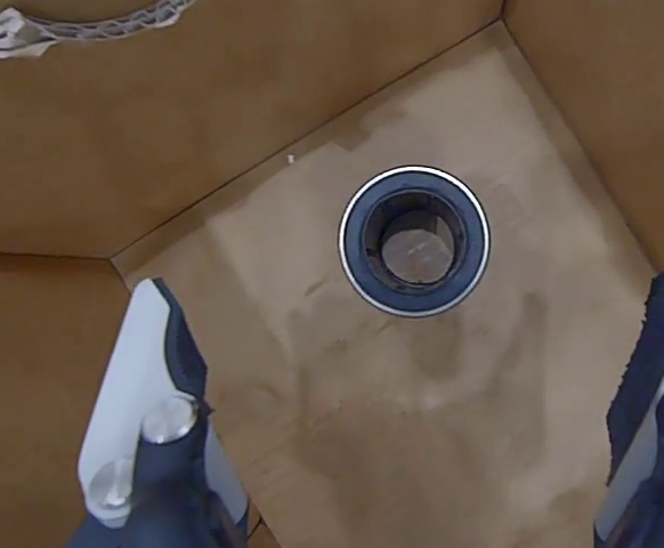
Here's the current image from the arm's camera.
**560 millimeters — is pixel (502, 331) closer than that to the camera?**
Yes.

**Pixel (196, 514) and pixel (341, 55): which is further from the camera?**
pixel (341, 55)

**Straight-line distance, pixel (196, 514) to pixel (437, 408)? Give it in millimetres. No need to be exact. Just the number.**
181

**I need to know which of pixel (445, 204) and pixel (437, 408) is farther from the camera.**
pixel (437, 408)

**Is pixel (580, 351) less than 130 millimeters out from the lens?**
No.

